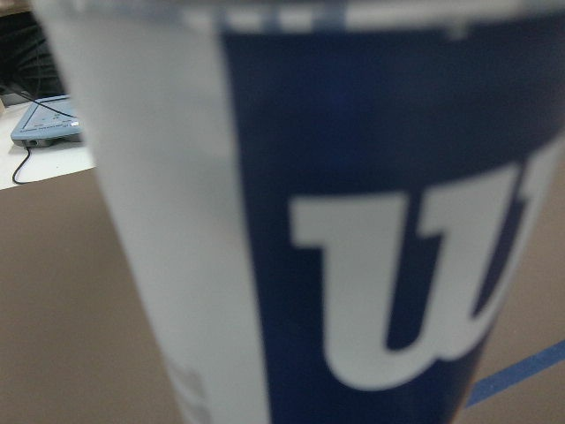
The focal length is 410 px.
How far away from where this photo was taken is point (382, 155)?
7.7 centimetres

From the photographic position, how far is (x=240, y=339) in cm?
9.4

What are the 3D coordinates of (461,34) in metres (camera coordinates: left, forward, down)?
(-0.039, 0.089, -0.039)

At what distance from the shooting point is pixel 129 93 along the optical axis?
0.291 ft

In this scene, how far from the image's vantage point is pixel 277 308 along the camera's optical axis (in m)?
0.09

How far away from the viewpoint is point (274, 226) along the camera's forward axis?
7.9cm

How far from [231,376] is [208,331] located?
1.3cm

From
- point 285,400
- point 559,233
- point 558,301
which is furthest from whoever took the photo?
point 559,233

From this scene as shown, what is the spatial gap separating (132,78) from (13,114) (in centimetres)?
110.2

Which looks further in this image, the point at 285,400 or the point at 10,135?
the point at 10,135

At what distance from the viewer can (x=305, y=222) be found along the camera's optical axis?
0.256 feet

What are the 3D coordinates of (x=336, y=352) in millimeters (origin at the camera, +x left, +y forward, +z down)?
(-12, 91, 31)

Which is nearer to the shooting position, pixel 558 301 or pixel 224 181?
pixel 224 181

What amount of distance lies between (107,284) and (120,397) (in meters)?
0.10

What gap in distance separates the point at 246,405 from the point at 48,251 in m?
0.33

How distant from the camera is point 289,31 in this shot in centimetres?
7.3

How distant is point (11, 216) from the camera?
0.42 meters

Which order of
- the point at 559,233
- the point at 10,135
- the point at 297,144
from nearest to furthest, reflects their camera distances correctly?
the point at 297,144 < the point at 559,233 < the point at 10,135

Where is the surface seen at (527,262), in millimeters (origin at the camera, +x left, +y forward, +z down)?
(-188, 313, 38)

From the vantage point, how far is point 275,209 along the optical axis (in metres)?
0.08

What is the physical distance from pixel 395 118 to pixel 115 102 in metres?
0.06

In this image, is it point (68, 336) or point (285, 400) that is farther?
point (68, 336)
